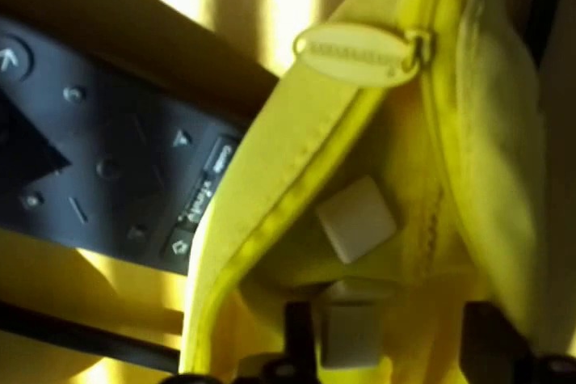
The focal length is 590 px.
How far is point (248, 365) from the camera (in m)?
0.138
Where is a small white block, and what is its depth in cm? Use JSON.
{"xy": [354, 214], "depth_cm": 15.8}
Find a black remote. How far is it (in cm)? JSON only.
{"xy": [81, 162], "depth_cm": 13.2}
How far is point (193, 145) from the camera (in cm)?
14.0
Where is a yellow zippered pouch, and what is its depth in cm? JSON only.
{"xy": [404, 103], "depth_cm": 14.0}
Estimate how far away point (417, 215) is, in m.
0.162
